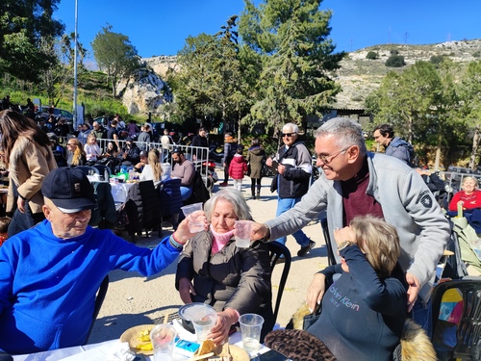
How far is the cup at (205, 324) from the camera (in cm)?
101.0
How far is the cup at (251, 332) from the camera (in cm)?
107.0
